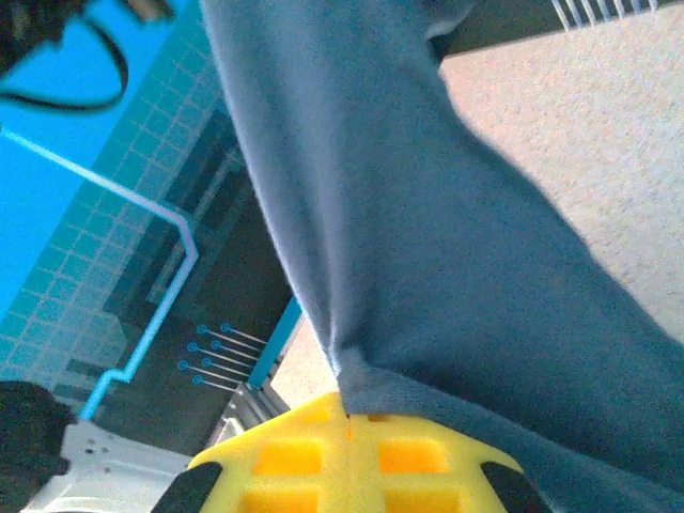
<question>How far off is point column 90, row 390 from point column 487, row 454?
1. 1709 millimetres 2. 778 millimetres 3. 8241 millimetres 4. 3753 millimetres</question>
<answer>2</answer>
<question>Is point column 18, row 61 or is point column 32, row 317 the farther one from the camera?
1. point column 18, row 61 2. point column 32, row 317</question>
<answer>2</answer>
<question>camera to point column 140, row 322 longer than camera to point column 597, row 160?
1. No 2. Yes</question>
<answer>2</answer>
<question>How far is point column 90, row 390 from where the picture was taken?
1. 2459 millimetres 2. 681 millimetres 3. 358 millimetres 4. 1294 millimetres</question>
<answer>2</answer>
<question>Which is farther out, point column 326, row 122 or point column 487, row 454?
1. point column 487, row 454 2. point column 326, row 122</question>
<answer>2</answer>
